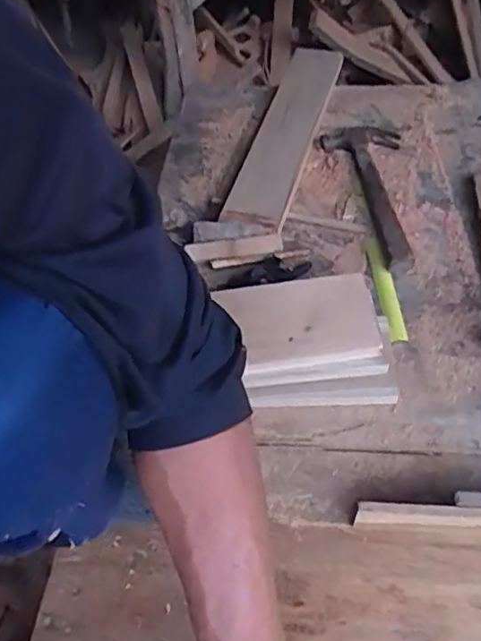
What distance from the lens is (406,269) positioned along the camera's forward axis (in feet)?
2.388

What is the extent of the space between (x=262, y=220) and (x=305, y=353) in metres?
0.232

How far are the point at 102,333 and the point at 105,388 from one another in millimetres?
24

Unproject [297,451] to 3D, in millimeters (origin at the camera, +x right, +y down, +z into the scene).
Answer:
(59, 135, 611)

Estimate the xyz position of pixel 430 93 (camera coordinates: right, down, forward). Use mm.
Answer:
(315, -376, 972)

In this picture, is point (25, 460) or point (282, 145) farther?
point (282, 145)

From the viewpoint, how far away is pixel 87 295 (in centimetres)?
24.4

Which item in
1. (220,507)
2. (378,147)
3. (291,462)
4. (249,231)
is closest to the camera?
(220,507)

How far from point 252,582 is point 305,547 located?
198mm

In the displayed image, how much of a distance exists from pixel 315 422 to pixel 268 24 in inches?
97.13

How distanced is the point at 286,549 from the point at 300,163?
0.535m

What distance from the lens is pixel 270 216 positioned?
30.87 inches

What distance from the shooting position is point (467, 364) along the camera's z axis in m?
0.649

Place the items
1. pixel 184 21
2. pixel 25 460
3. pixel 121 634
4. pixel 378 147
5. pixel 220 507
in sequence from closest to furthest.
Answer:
pixel 25 460 < pixel 220 507 < pixel 121 634 < pixel 378 147 < pixel 184 21

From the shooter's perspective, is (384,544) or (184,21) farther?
(184,21)

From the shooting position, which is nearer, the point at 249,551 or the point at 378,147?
the point at 249,551

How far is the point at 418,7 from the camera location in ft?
7.726

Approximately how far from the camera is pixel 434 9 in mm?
2385

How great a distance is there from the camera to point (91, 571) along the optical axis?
566mm

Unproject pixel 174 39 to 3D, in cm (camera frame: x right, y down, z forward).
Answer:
(-22.9, -97.5, 207.2)

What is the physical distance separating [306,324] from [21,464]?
1.468 feet

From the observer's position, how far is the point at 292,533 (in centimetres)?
56.2

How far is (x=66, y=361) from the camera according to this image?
229 mm
